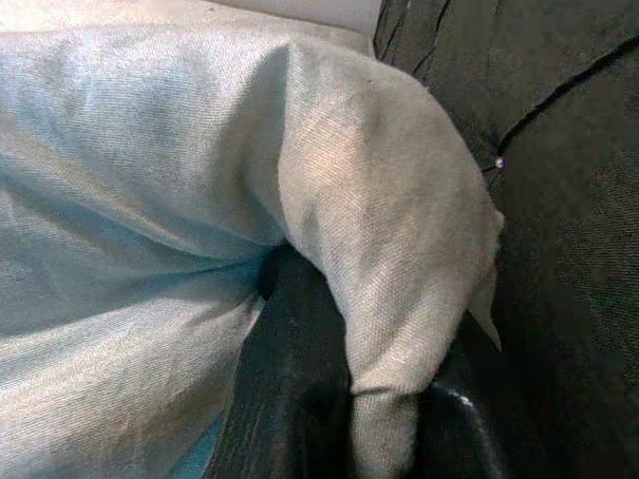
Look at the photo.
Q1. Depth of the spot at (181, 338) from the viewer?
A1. Depth: 8.6 cm.

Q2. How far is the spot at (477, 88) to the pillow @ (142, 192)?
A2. Roughly 30.1 cm in a straight line.

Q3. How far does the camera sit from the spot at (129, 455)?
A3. Roughly 7.5 cm from the viewpoint.

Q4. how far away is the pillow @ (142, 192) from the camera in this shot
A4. That's 7.7 cm.

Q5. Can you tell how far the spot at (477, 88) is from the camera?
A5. About 31.7 cm from the camera.

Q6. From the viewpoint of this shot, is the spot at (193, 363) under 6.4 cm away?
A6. no

